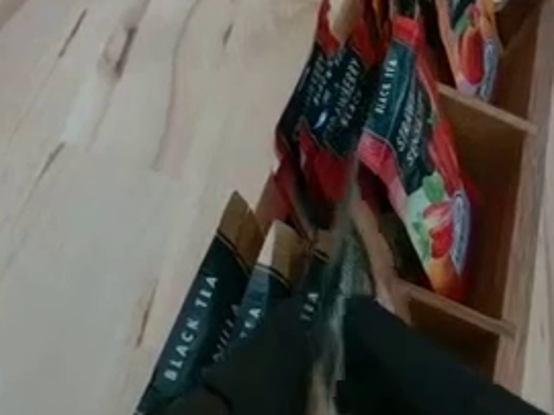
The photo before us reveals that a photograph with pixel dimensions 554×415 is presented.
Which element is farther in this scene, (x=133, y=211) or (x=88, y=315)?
(x=133, y=211)

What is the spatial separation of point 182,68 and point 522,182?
134mm

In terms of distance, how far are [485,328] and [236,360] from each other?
0.361 feet

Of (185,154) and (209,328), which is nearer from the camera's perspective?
(209,328)

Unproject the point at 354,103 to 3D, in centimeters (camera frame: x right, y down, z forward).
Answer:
(2.1, -2.8, 18.0)

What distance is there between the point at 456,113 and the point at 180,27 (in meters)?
0.12

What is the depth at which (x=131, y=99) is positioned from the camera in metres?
0.24

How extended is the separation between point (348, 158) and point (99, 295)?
9.0 centimetres

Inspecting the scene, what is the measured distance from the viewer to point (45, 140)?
227mm

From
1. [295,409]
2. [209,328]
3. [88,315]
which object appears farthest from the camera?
[88,315]

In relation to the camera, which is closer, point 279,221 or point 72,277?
point 279,221

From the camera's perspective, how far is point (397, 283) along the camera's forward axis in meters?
0.17

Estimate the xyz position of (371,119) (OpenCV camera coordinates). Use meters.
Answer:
(0.023, -0.022, 0.165)

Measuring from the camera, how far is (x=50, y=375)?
0.608 ft

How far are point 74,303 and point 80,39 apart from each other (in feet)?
0.36

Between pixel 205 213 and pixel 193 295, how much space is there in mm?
94

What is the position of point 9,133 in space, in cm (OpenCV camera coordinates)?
(-9.1, -2.5, 22.4)

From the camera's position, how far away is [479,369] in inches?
6.87

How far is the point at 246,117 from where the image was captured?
25.5 cm

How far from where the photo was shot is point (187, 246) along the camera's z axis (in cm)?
21.8

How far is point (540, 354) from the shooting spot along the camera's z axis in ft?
0.75

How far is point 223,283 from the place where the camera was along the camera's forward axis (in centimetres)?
13.9

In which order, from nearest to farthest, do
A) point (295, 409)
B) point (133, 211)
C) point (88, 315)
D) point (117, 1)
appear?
1. point (295, 409)
2. point (88, 315)
3. point (133, 211)
4. point (117, 1)
